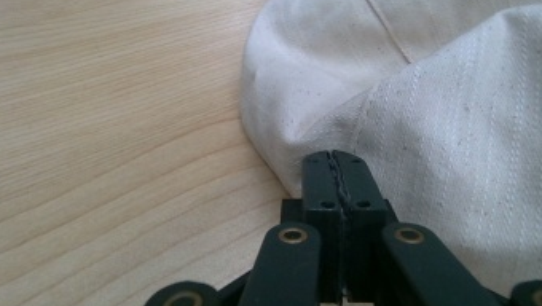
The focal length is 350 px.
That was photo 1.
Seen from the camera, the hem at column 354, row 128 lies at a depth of 10.3 centimeters.
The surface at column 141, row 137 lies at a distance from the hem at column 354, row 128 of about 8.8 centimeters.
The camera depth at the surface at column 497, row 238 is 8.3 centimeters.
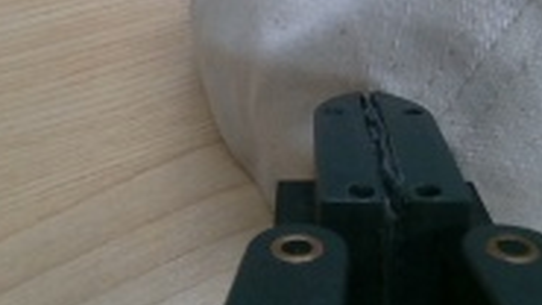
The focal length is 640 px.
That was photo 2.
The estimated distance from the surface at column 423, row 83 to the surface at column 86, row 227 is 8.6 centimeters.
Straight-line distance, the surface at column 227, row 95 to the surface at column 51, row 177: 4.6 centimeters.
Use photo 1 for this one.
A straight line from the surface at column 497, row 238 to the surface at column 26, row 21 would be 22.1 centimeters long.
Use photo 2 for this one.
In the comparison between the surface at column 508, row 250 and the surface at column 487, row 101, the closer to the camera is the surface at column 508, row 250.
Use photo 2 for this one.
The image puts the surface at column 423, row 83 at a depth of 10.5 centimeters.
